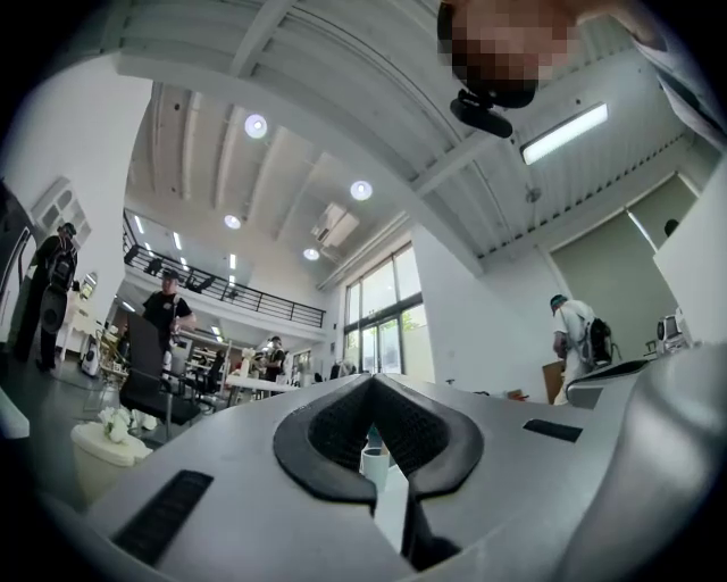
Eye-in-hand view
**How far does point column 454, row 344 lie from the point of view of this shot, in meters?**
2.689 meters.

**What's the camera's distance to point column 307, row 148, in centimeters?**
380.1 centimeters.

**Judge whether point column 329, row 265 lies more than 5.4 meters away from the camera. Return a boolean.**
True

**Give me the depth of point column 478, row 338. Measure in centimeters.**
241.5 centimeters.

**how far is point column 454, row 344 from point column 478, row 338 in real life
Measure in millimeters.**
427 millimeters.

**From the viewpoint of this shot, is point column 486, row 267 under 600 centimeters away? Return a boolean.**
True

